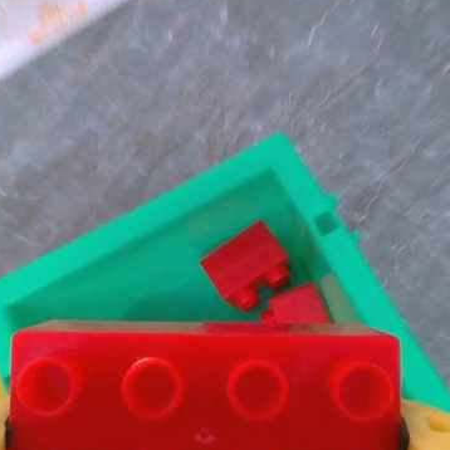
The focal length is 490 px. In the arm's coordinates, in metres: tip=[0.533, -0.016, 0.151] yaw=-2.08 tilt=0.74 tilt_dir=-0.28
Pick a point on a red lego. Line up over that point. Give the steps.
Red lego: pixel (205, 426)
Spot straight below the gripper: (215, 427)
Offset right in the picture ≈ 0.003 m
Offset up in the picture ≈ 0.003 m
Picture right, in the arm's axes = (cos(yaw), sin(yaw)) = (cos(-2.08), sin(-2.08)) = (-0.487, -0.873)
Picture up, in the arm's axes = (-sin(yaw), cos(yaw)) = (0.873, -0.487)
Move = offset right * picture right + offset up * picture up = 0.003 * (-0.487, -0.873) + 0.003 * (0.873, -0.487) = (0.001, -0.004) m
Goal = tip + move = (0.533, -0.016) + (0.001, -0.004) = (0.534, -0.020) m
Length of the move = sqrt(0.001^2 + (-0.004)^2) = 0.004 m
Already lined up (within 0.02 m)? 0.004 < 0.02, so yes
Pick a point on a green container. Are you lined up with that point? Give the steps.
Green container: pixel (146, 260)
Spot straight below the gripper: (215, 427)
Offset right in the picture ≈ -0.039 m
Offset up in the picture ≈ 0.050 m
Picture right, in the arm's axes = (cos(yaw), sin(yaw)) = (cos(-2.08), sin(-2.08)) = (-0.487, -0.873)
Picture up, in the arm's axes = (-sin(yaw), cos(yaw)) = (0.873, -0.487)
Move = offset right * picture right + offset up * picture up = -0.039 * (-0.487, -0.873) + 0.050 * (0.873, -0.487) = (0.063, 0.010) m
Goal = tip + move = (0.533, -0.016) + (0.063, 0.010) = (0.596, -0.006) m
Length of the move = sqrt(0.063^2 + 0.010^2) = 0.064 m
Lined up (within 0.02 m)? 0.064 >= 0.02, so no
